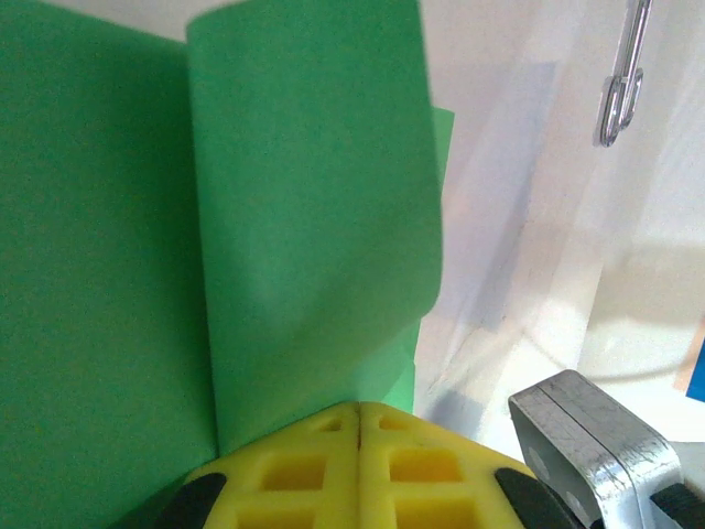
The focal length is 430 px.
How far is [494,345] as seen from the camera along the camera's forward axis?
0.626 feet

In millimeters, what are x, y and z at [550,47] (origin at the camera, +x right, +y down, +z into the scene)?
(73, -80, 159)

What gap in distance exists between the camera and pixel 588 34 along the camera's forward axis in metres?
0.204

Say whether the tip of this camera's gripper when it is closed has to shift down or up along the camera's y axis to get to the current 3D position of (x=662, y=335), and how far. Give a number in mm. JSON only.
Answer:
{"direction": "down", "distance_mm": 60}

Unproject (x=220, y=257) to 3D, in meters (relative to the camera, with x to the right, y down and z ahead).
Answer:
(-0.018, -0.001, 0.059)

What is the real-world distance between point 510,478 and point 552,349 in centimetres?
31.5

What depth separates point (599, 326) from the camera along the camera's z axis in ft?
1.998

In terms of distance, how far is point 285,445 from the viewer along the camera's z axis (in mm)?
72

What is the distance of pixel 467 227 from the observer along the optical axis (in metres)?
0.132

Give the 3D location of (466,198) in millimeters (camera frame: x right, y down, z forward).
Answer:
(33, -19, 127)

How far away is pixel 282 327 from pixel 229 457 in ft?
0.073

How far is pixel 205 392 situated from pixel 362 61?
5.7cm

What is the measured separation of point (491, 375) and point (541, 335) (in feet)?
0.339

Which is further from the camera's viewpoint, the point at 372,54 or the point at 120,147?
the point at 372,54

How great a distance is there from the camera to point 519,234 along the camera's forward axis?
0.182m

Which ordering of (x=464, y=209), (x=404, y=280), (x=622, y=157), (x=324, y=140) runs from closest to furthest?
(x=324, y=140) < (x=404, y=280) < (x=464, y=209) < (x=622, y=157)

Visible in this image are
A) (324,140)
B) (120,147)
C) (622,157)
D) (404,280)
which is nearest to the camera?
(120,147)

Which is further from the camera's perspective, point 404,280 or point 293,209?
point 404,280

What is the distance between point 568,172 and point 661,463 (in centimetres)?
17.3

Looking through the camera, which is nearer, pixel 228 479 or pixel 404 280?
pixel 228 479

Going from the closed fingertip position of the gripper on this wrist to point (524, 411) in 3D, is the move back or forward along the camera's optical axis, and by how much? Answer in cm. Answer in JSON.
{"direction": "forward", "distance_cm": 3.4}

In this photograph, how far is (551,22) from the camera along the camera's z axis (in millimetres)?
154

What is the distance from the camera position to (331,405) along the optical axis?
88mm

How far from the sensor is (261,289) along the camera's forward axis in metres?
0.066

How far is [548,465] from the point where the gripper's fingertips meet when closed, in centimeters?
6.9

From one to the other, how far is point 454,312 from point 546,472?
5.5 cm

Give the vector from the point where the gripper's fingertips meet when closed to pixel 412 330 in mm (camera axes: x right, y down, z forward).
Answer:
(13, -18, 16)
